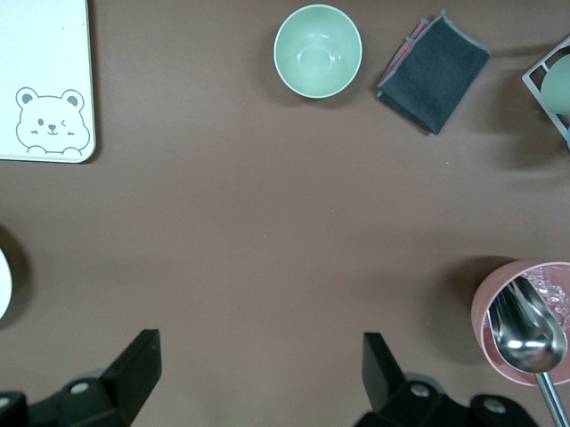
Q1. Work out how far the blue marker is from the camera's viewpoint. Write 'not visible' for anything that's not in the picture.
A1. not visible

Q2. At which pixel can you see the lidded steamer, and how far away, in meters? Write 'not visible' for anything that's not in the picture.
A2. not visible

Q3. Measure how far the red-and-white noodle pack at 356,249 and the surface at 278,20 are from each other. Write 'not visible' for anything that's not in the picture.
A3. not visible

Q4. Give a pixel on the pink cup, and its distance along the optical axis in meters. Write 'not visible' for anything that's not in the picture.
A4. 485,302, 0.508 metres

